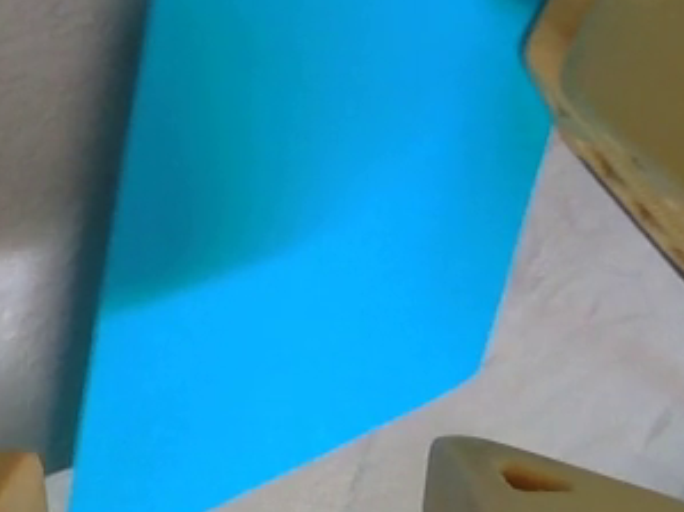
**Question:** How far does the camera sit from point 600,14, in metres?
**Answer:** 0.119 metres

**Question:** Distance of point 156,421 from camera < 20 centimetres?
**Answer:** yes

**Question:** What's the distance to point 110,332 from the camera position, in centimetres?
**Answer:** 9.9 centimetres

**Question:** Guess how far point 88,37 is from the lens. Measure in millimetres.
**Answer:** 79 millimetres

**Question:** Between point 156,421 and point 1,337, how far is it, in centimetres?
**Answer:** 3.0 centimetres

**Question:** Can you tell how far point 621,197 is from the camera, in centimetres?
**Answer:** 15.8 centimetres

